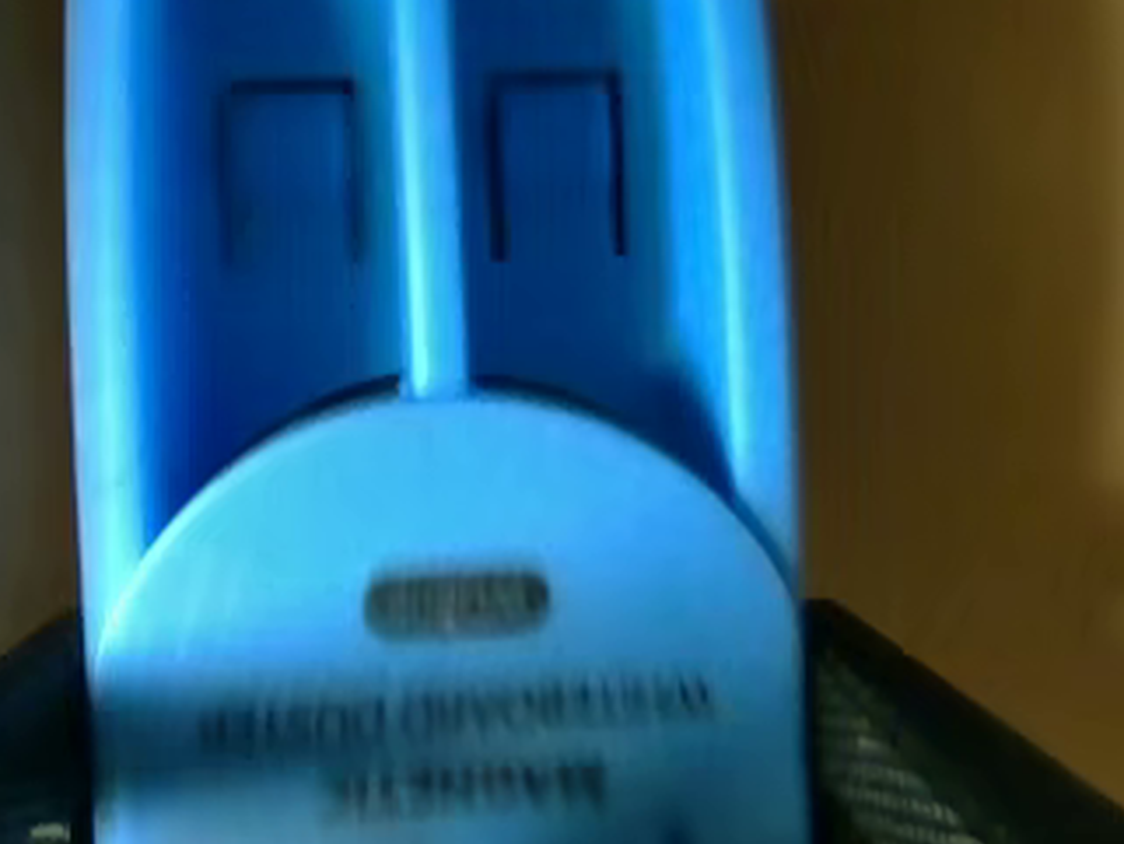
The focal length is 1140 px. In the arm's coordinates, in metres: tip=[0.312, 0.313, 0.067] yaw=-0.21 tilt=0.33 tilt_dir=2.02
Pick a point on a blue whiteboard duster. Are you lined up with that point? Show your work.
Blue whiteboard duster: at (435, 453)
Spot straight below the gripper: (442, 688)
Error right in the picture ≈ 0.002 m
Error up in the picture ≈ 0.024 m
Picture right, in the arm's axes = (cos(yaw), sin(yaw)) = (cos(-0.21), sin(-0.21)) = (0.978, -0.208)
Picture up, in the arm's axes = (-sin(yaw), cos(yaw)) = (0.208, 0.978)
Move = error right * picture right + error up * picture up = 0.002 * (0.978, -0.208) + 0.024 * (0.208, 0.978) = (0.007, 0.023) m
New position = tip + move = (0.312, 0.313) + (0.007, 0.023) = (0.319, 0.336) m
Length of the move = sqrt(0.007^2 + 0.023^2) = 0.024 m
Lined up (within 0.02 m)? 0.024 >= 0.02, so no
